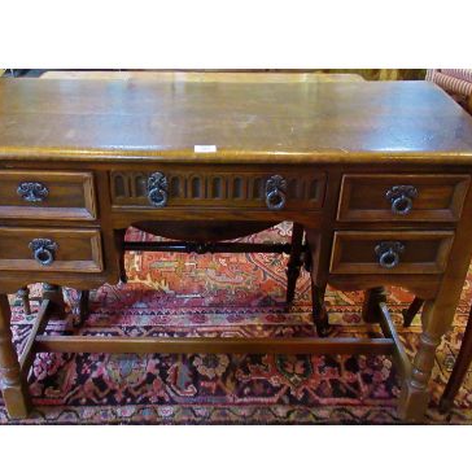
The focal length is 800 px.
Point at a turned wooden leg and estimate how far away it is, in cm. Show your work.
Pixel: (423, 365)
Edges: (409, 420), (433, 300)
Size in the image = √((433 − 409)² + (420 − 300)²) = 122 px
Physical size ≈ 30.7 cm
Distance = focal length × physical size ÷ size in the image = 800 × 30.7 ÷ 122 = 201.3 cm
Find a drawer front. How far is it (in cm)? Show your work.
Pixel: (217, 189)
Edges: (110, 187), (323, 192)
Size in the image = √((323 − 110)² + (192 − 187)²) = 213 px
Physical size ≈ 45.5 cm
Distance = focal length × physical size ÷ size in the image = 800 × 45.5 ÷ 213 = 170.9 cm
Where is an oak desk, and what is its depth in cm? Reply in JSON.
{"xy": [221, 178], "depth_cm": 170.6}
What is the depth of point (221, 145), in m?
1.675
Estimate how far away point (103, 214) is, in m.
1.743
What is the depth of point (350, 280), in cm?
184.6
